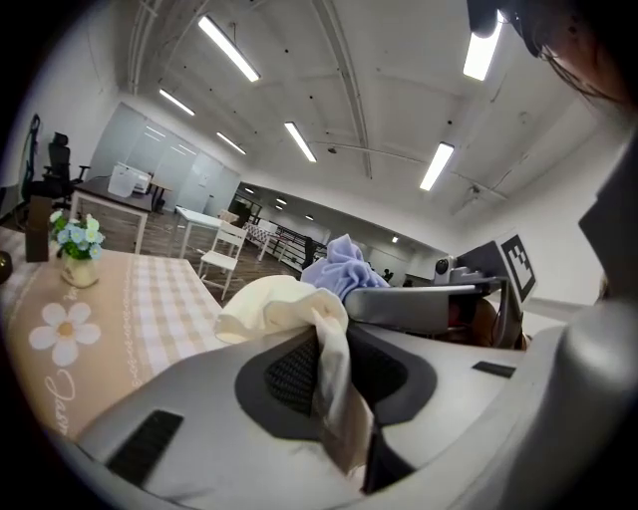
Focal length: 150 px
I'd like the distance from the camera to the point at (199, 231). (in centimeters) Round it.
328 centimeters.

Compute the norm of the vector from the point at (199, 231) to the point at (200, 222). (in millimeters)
2729 millimeters.

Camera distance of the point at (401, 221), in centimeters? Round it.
360 centimeters.

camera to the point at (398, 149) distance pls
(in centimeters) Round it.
249 centimeters.

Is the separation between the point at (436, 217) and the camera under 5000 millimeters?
Yes.

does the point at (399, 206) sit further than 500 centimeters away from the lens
No.

